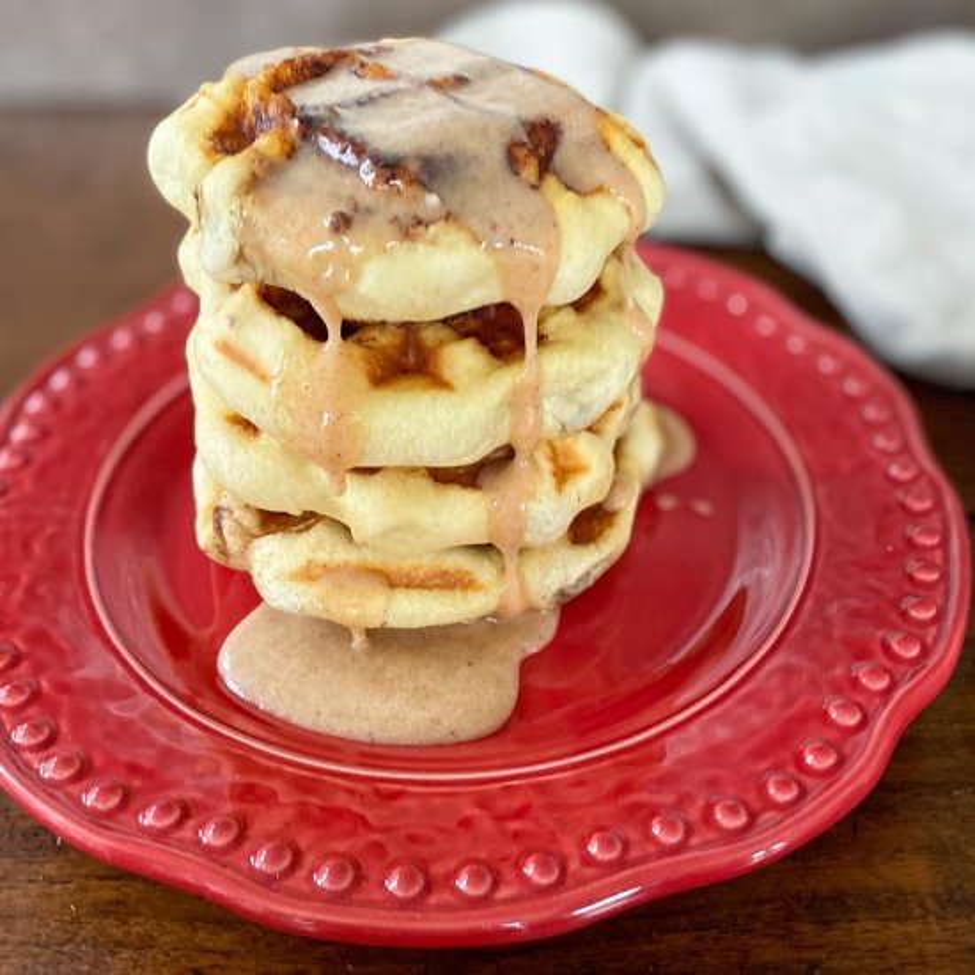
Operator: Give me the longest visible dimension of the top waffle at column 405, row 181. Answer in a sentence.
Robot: I make the top waffle at column 405, row 181 about 10.0 centimetres.
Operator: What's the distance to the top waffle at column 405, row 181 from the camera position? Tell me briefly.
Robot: Approximately 37.2 centimetres.
